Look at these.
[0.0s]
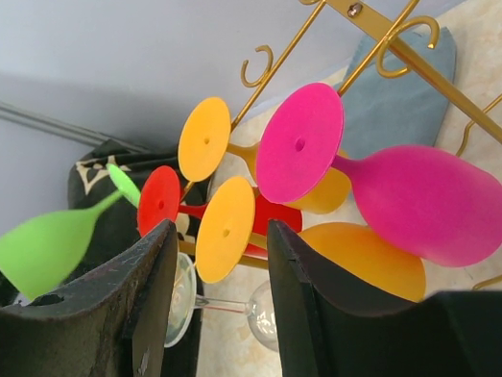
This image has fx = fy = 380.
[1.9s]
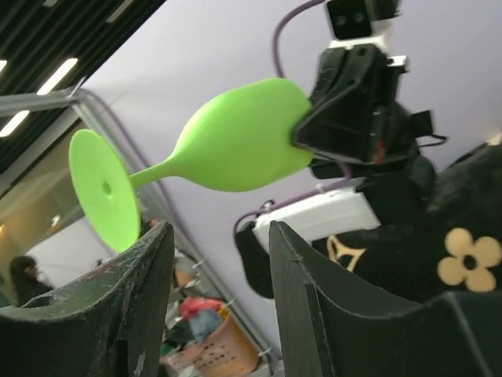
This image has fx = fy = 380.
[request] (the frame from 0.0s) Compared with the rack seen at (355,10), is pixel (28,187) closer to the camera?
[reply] nope
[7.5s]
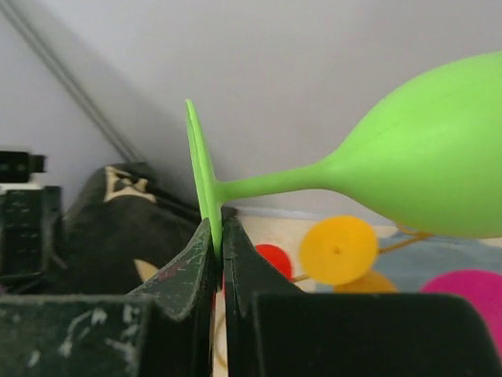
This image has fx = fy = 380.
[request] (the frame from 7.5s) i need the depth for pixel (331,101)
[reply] 62.7 centimetres
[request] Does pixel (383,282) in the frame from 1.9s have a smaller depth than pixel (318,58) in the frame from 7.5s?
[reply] nope
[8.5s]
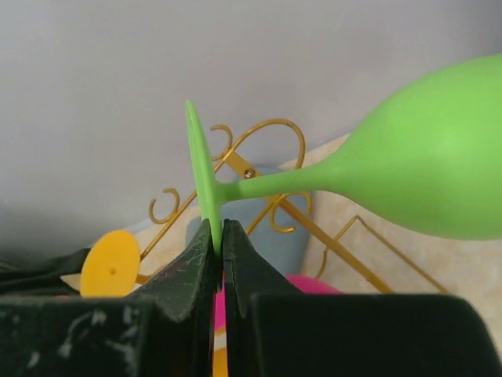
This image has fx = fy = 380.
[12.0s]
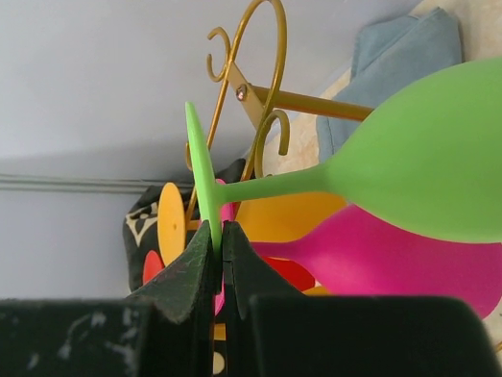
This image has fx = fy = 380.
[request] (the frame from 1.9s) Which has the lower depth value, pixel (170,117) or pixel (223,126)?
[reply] pixel (223,126)
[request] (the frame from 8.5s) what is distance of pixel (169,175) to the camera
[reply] 73.9 centimetres
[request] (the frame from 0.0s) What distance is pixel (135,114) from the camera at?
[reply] 89.8 centimetres
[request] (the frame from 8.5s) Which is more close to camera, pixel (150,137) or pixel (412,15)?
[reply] pixel (412,15)
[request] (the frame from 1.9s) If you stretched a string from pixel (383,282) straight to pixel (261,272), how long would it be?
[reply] 30.5 centimetres
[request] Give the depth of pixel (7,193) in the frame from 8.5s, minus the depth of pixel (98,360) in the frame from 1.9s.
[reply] 66.1 centimetres
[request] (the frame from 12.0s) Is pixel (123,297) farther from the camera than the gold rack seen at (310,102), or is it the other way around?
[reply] pixel (123,297)
